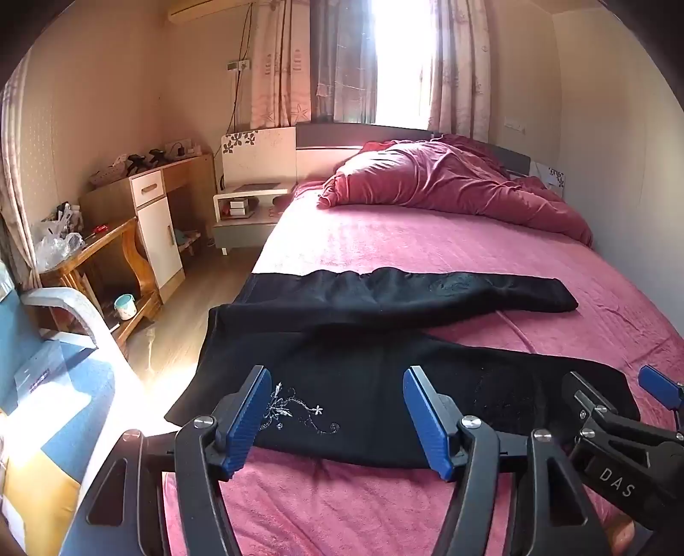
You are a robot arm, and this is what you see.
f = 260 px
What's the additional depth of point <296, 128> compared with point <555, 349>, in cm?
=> 116.5
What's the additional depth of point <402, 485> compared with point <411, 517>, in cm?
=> 3.5
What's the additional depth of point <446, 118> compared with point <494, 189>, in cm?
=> 43.9
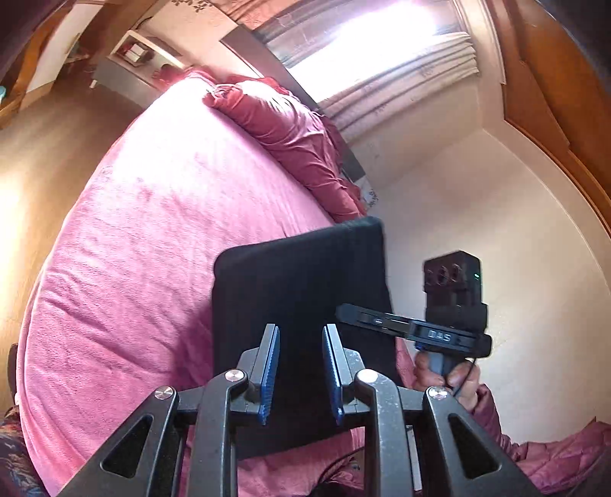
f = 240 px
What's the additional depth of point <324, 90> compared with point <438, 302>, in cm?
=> 134.3
